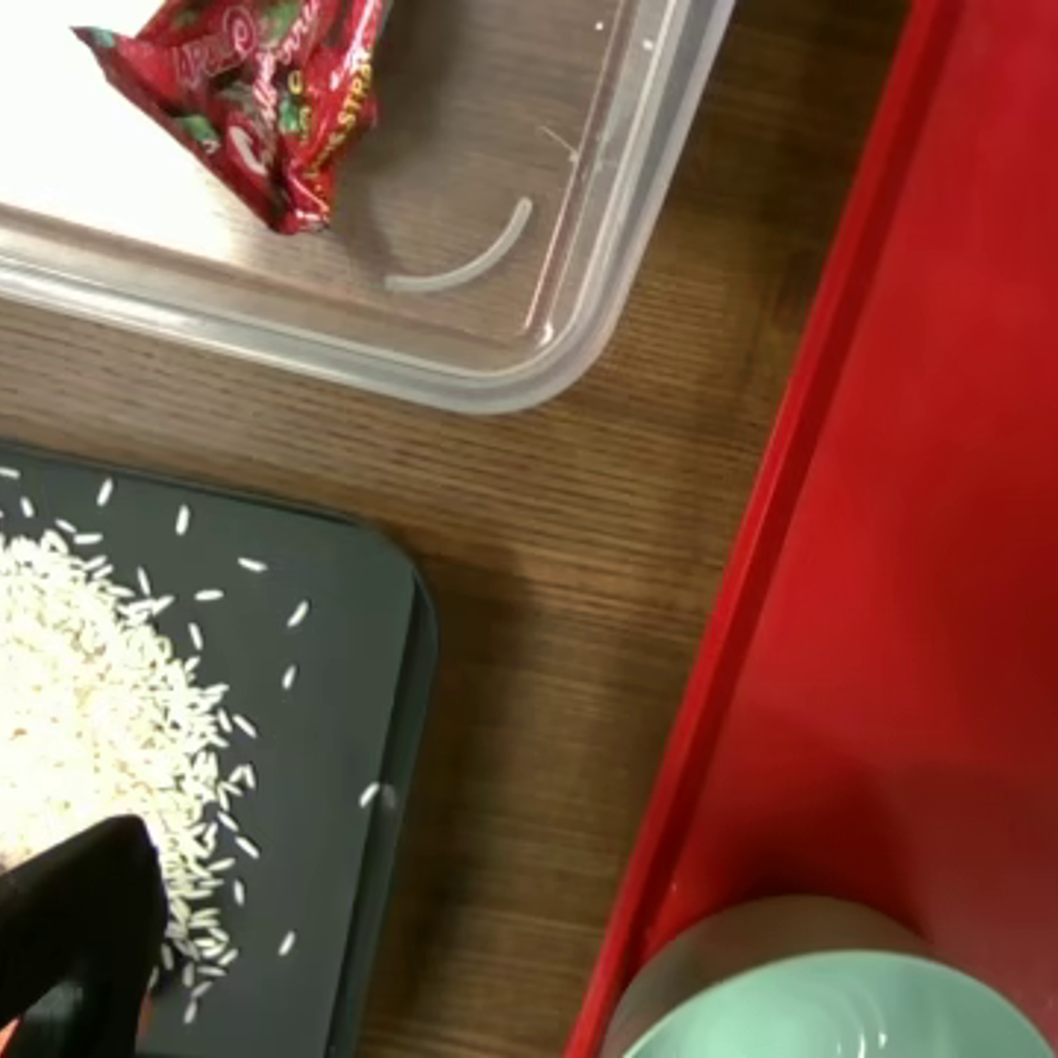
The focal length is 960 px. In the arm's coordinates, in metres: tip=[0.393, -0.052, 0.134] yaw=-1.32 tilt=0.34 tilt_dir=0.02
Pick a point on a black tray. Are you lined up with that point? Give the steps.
Black tray: pixel (339, 745)
Where the gripper would land: (579, 593)
Error right in the picture ≈ -0.060 m
Error up in the picture ≈ -0.036 m
Picture right, in the arm's axes = (cos(yaw), sin(yaw)) = (cos(-1.32), sin(-1.32)) = (0.248, -0.969)
Picture up, in the arm's axes = (-sin(yaw), cos(yaw)) = (0.969, 0.248)
Move = error right * picture right + error up * picture up = -0.060 * (0.248, -0.969) + (-0.036) * (0.969, 0.248) = (-0.050, 0.049) m
Target = tip + move = (0.393, -0.052) + (-0.050, 0.049) = (0.343, -0.003) m
Distance to move = sqrt((-0.050)^2 + 0.049^2) = 0.070 m
Lined up (within 0.02 m)? 0.070 >= 0.02, so no
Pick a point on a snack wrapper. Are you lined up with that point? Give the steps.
Snack wrapper: pixel (248, 72)
Where the gripper would land: (579, 593)
Error right in the picture ≈ -0.066 m
Error up in the picture ≈ 0.112 m
Picture right, in the arm's axes = (cos(yaw), sin(yaw)) = (cos(-1.32), sin(-1.32)) = (0.248, -0.969)
Picture up, in the arm's axes = (-sin(yaw), cos(yaw)) = (0.969, 0.248)
Move = error right * picture right + error up * picture up = -0.066 * (0.248, -0.969) + 0.112 * (0.969, 0.248) = (0.092, 0.092) m
Target = tip + move = (0.393, -0.052) + (0.092, 0.092) = (0.485, 0.040) m
Distance to move = sqrt(0.092^2 + 0.092^2) = 0.130 m
Lined up (within 0.02 m)? 0.130 >= 0.02, so no
